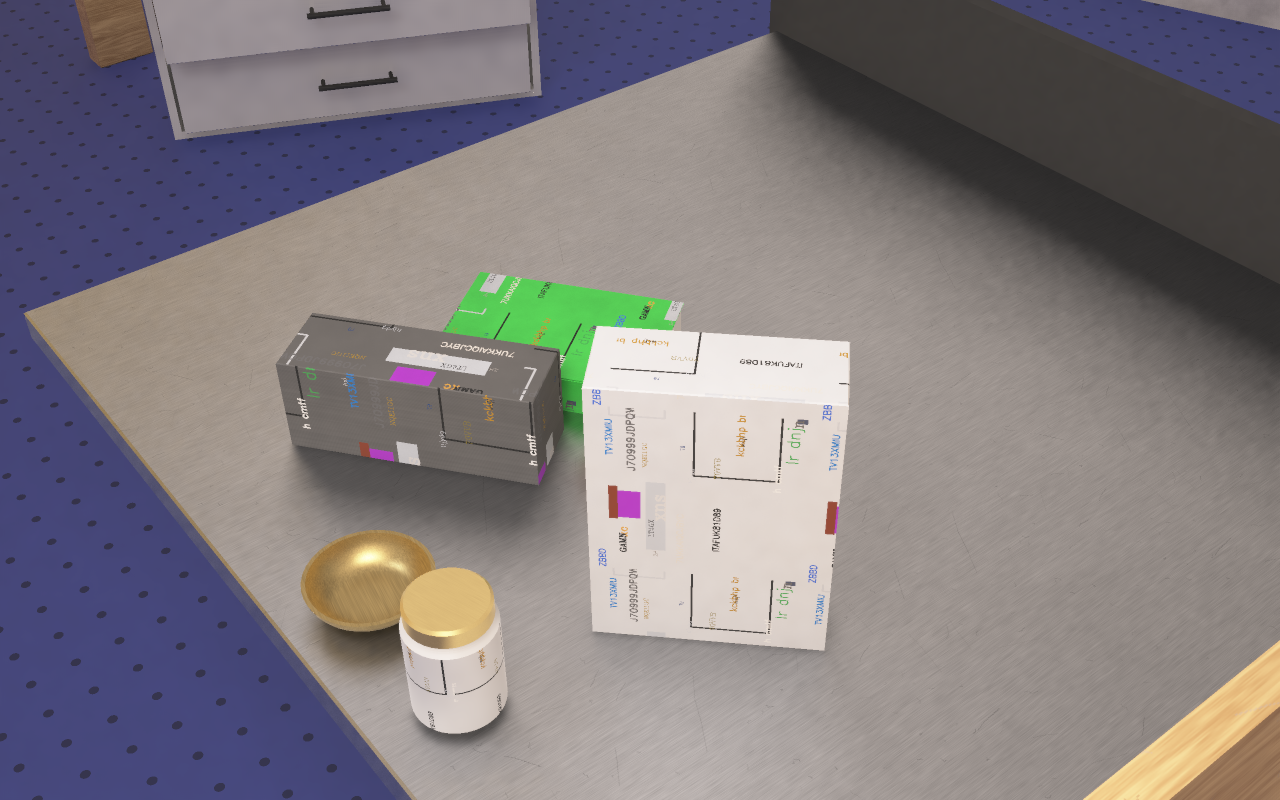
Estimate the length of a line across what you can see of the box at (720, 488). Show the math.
Physical size ≈ 15.6 cm
Opposite edges: (586, 480), (839, 496)
Size in the image = √((839 - 586)² + (496 - 480)²) = 254 px
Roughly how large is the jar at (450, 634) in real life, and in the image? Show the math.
Physical size ≈ 10.6 cm
Opposite edges: (442, 568), (463, 732)
Size in the image = √((463 - 442)² + (732 - 568)²) = 165 px
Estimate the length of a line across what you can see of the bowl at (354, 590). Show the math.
Physical size ≈ 8.0 cm
Opposite edges: (331, 624), (395, 532)
Size in the image = √((395 - 331)² + (624 - 532)²) = 112 px
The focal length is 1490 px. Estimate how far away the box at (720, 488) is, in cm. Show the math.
Depth = focal length × physical size / size in the image = 1490 × 15.6 / 254 = 91.5 cm
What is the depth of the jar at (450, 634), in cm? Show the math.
Depth = focal length × physical size / size in the image = 1490 × 10.6 / 165 = 95.7 cm
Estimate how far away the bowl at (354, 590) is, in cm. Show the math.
Depth = focal length × physical size / size in the image = 1490 × 8.0 / 112 = 106.4 cm
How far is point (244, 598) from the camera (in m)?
1.062
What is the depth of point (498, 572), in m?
1.059
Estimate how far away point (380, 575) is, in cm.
105.2
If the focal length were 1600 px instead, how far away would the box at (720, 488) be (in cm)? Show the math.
Depth = focal length × physical size / size in the image = 1600 × 15.6 / 254 = 98.3 cm
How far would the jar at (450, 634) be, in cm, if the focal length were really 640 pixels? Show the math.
Depth = focal length × physical size / size in the image = 640 × 10.6 / 165 = 41.1 cm
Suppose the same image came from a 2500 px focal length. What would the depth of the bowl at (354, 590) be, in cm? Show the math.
Depth = focal length × physical size / size in the image = 2500 × 8.0 / 112 = 178.6 cm
